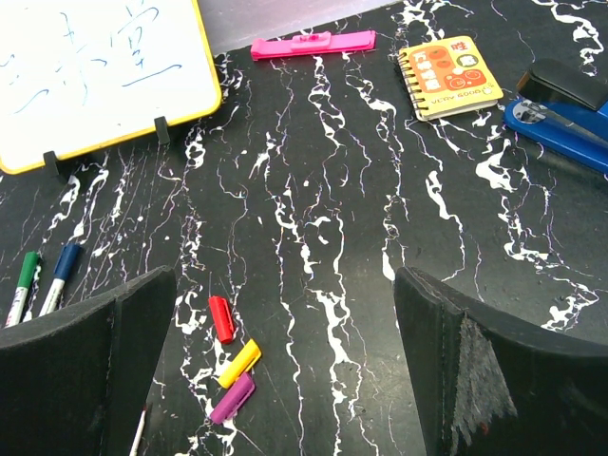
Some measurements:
Operator: Should the TCP slide left or right to align with the green cap at column 30, row 261?
A) left B) right
Robot: A)
Operator: Compute the lateral displacement of the purple cap at column 243, row 387 from the center of the fingertips.
A) right: 3.9cm B) left: 3.9cm
Robot: B)
Operator: From the wrist camera, does the red cap at column 218, row 304 show up left or right of the gripper?
A) right B) left
Robot: B)
Operator: how far is the yellow cap at column 248, row 356 away from the gripper tips
A) 17.4cm B) 5.5cm C) 3.1cm D) 9.7cm
Robot: A)
Operator: Do I correct left or right to get aligned with the blue-capped pen?
A) right B) left
Robot: B)
Operator: How far off is the blue-capped pen from whoever took this picture?
A) 64.9cm B) 24.4cm C) 39.8cm
Robot: C)
